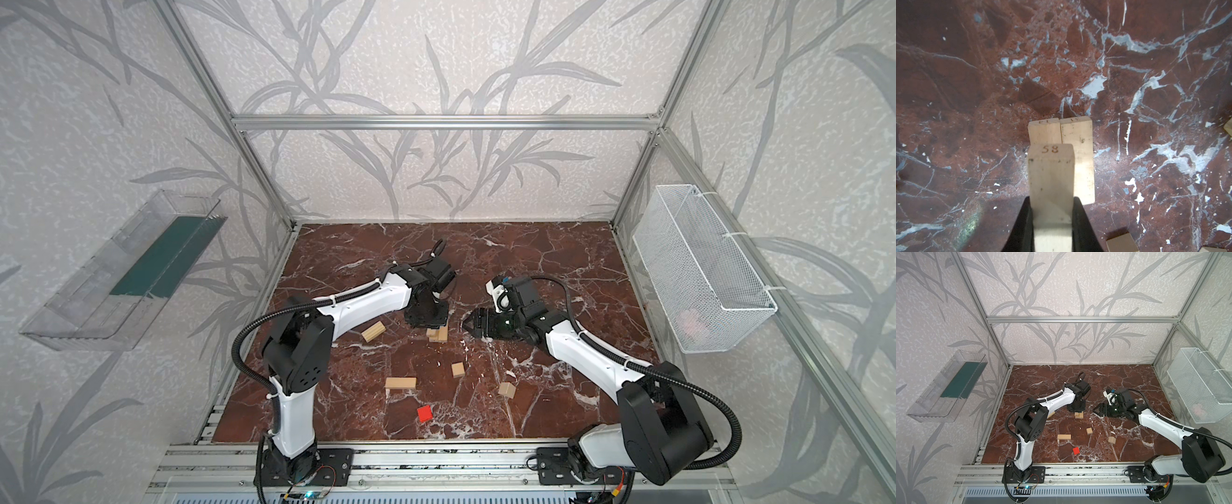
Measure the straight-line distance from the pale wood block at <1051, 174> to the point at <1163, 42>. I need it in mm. My estimate is 128 mm.
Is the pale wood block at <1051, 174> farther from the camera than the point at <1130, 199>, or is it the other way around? The point at <1130, 199> is the farther one.
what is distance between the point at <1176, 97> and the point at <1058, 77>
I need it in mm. Just about 106 mm.
